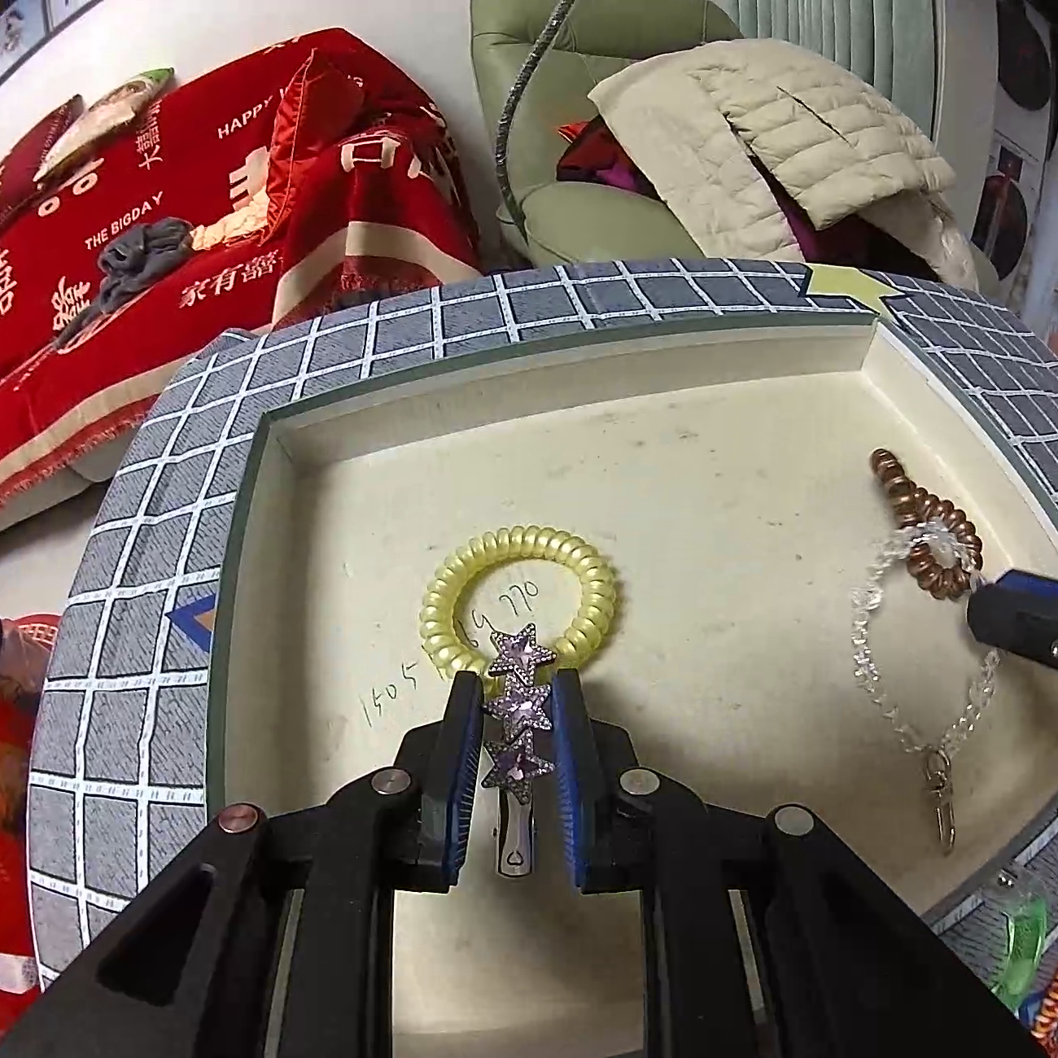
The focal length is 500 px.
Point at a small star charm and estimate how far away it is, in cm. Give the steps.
Location: (519, 655)
Endpoints: (496, 651), (555, 656)
Size in the image = sqrt((555 - 496)**2 + (656 - 651)**2) = 59 px
Physical size ~ 1.5 cm
Distance = focal length * physical size / size in the image = 500 * 1.5 / 59 = 12.7 cm
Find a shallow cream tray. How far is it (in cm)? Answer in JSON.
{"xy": [709, 461], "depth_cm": 17.6}
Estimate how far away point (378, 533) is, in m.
0.173
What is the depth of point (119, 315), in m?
0.685
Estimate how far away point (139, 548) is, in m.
0.184
